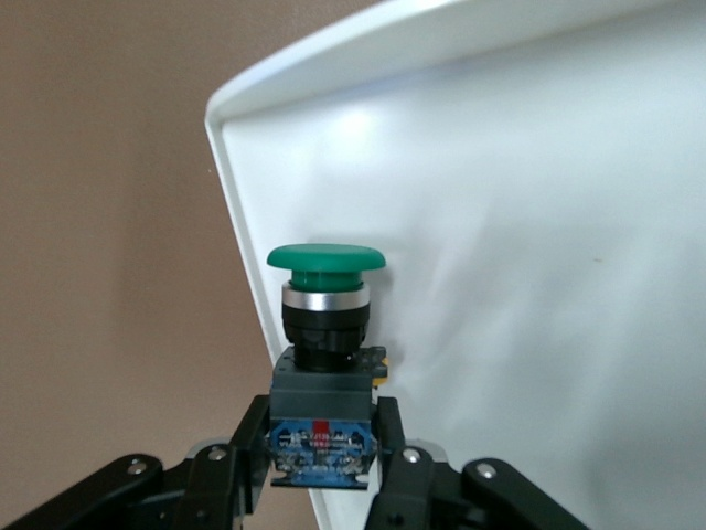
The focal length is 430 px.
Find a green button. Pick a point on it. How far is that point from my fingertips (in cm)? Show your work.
Where the fingertips would meet: pixel (327, 422), depth: about 16.4 cm
Green button: pixel (324, 267), depth: about 13.6 cm
Ahead = object depth - fingertip depth = 13.6 - 16.4 = -2.8 cm
Right of the fingertips: about 0.1 cm
Down from the fingertips: about -5.9 cm
Distance = sqrt(ahead^2 + right^2 + down^2) = sqrt((-2.8)^2 + 0.1^2 + (-5.9)^2) = 6.5 cm
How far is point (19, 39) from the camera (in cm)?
23.8
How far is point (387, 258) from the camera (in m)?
0.173
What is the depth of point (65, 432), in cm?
30.1
